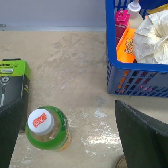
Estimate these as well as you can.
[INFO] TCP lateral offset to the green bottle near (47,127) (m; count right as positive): -0.028
